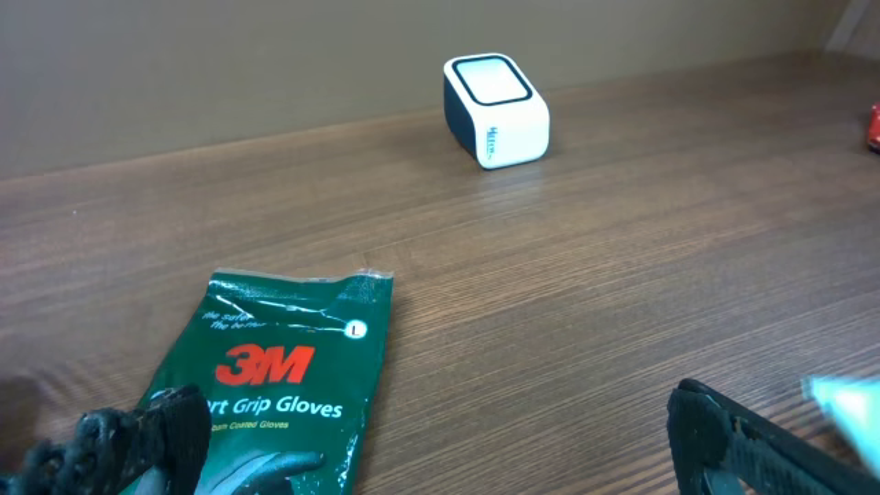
Input: The small white box at (497, 110) sideways from the fingers: how far, in centimetres? A rough figure will do. Just the number. Positive means right.
Output: 6
Input: How far do I need to slide sideways to line up with the green packet at (279, 345), in centimetres? A rough figure will do. Just the number. Count right as positive.
Output: -10
Input: Tell me the along-axis distance from the gripper's tips to the small white box at (497, 110). Answer in centimetres. A rough figure will do. Just the number.
Output: 41
